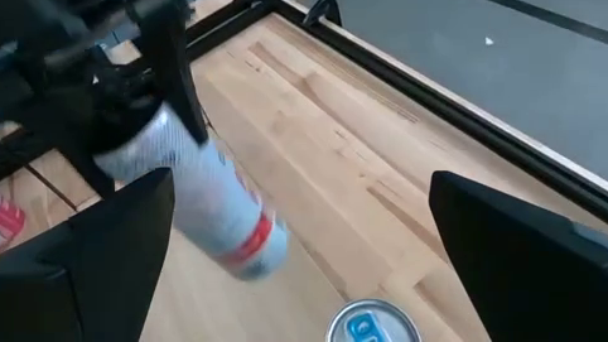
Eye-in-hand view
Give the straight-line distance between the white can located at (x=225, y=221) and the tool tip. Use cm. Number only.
16.5
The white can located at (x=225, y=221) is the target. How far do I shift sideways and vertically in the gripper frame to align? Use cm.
4.2 left, 10.0 down
